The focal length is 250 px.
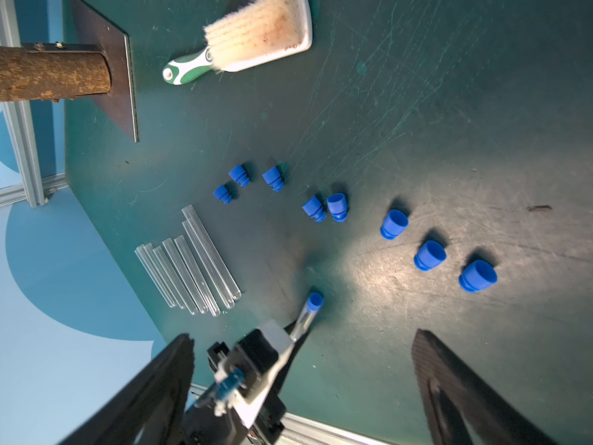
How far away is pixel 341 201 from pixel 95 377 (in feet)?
2.919

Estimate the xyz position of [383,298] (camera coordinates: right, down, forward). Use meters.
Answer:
(0.080, 0.064, 0.231)

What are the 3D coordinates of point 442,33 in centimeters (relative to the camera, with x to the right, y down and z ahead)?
(8.1, -9.8, 13.2)

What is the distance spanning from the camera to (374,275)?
22.7 cm

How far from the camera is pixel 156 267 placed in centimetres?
55.8

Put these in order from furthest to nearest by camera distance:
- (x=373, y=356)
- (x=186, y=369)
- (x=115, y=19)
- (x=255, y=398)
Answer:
(x=115, y=19) > (x=373, y=356) > (x=255, y=398) > (x=186, y=369)

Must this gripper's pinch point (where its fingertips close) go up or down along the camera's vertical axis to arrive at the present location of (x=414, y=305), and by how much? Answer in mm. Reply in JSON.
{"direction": "down", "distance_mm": 20}

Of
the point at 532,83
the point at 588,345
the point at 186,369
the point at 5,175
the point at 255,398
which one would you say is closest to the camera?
the point at 186,369

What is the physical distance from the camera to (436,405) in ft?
0.277

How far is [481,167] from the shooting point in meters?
0.147

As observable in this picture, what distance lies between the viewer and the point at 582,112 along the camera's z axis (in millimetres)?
115

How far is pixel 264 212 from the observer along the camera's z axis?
11.01 inches

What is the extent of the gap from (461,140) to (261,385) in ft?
0.770

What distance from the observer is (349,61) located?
165 millimetres

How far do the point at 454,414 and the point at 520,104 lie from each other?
0.140 m

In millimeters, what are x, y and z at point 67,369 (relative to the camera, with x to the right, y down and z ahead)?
(-607, 362, 692)

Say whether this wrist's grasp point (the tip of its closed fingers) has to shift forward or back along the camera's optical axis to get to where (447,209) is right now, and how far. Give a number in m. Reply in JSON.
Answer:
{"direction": "forward", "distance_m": 0.071}

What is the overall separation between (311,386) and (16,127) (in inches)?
26.41

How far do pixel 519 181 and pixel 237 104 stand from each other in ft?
0.746

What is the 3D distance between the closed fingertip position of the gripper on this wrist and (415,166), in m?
0.132

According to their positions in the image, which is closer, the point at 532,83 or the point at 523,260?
the point at 532,83

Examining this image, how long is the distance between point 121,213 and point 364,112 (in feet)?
1.978

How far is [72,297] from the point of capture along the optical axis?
722 mm

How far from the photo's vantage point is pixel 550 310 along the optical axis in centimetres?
15.8

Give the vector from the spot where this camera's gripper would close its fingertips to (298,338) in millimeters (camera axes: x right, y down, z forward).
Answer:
(-3, 84, 213)

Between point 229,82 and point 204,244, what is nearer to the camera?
point 229,82

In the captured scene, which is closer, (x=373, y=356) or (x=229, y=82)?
(x=229, y=82)
